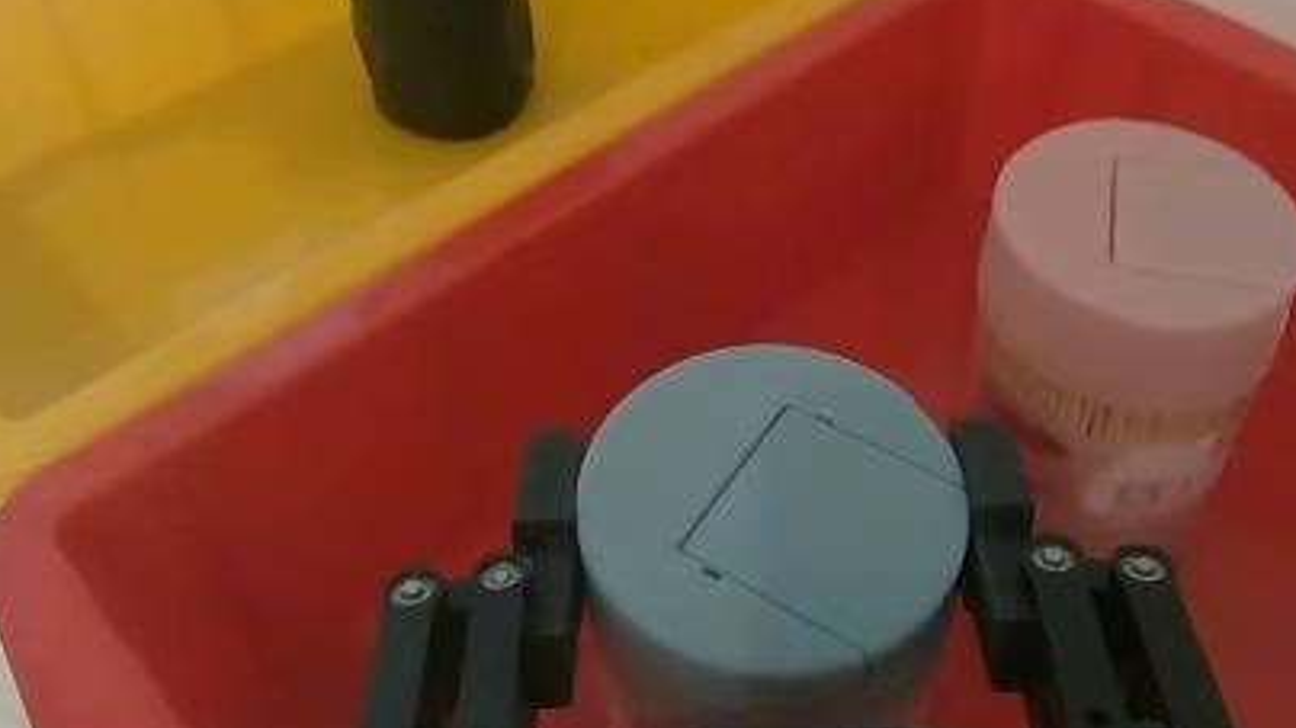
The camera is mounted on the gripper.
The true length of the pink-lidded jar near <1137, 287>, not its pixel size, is 67mm.
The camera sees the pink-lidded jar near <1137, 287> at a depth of 188mm.
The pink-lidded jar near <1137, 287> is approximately 45mm in width.
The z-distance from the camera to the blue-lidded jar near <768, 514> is 158mm.
